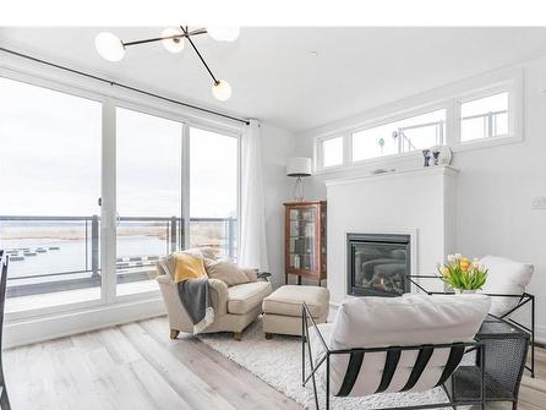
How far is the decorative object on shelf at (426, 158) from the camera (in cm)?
327.7
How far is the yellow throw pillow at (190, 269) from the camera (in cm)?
276.0
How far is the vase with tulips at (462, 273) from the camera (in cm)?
183.1
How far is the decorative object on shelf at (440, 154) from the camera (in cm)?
324.4
